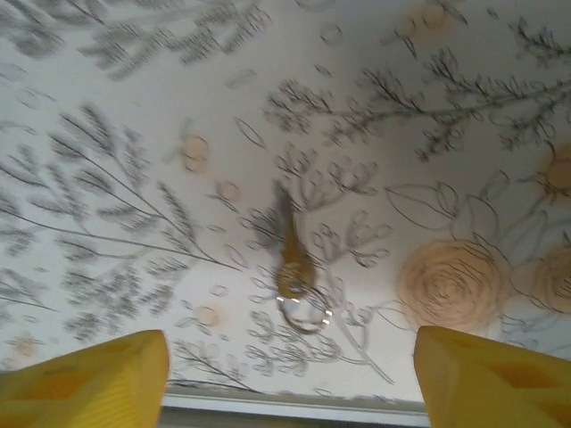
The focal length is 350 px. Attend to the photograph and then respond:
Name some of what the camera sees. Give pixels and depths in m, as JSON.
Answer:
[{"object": "key", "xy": [291, 245], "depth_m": 0.132}]

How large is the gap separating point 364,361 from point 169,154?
11.1cm

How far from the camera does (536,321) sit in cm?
12.5

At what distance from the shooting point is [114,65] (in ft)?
0.41

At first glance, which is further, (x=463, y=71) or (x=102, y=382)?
(x=463, y=71)

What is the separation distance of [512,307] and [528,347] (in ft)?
0.06

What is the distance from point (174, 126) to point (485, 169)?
4.33 inches

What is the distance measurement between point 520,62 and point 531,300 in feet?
0.27

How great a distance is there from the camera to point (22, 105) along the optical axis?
0.13m

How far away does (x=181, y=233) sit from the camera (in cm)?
13.8

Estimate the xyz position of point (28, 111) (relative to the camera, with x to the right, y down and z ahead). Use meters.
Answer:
(-0.101, -0.040, 0.135)

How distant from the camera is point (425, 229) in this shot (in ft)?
0.41

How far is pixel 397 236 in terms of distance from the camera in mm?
125

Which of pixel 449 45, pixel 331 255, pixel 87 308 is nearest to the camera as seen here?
pixel 449 45

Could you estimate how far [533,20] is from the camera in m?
0.10

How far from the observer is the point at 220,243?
13.6cm

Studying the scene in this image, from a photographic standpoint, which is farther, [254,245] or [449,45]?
[254,245]

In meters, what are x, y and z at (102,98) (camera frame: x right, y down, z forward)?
(-0.069, -0.043, 0.129)
